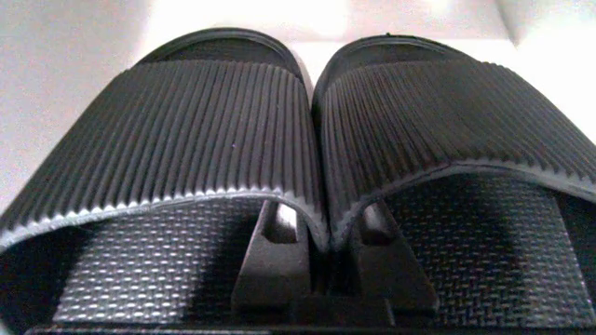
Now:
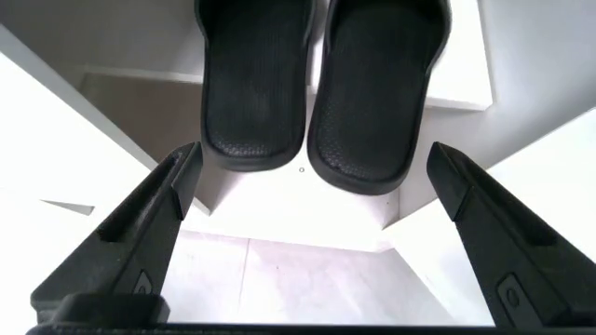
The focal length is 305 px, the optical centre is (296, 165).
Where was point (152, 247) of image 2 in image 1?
on the gripper
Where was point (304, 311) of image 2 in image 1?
out of view
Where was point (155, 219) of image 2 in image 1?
on the gripper
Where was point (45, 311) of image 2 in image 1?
on the gripper
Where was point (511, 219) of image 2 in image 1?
on the gripper
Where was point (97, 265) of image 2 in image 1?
on the gripper
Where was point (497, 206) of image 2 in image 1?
on the gripper
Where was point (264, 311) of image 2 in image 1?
out of view
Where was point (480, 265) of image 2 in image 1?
on the gripper
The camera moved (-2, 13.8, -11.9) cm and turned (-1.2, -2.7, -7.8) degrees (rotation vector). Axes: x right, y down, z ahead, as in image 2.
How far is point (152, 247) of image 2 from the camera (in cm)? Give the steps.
Same point in image 1: it moves with the camera, so can't triangulate
Depth ≈ 8.8 cm
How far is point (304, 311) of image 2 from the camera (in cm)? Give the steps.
Same point in image 1: out of view, so can't triangulate
Depth ≈ 53.1 cm
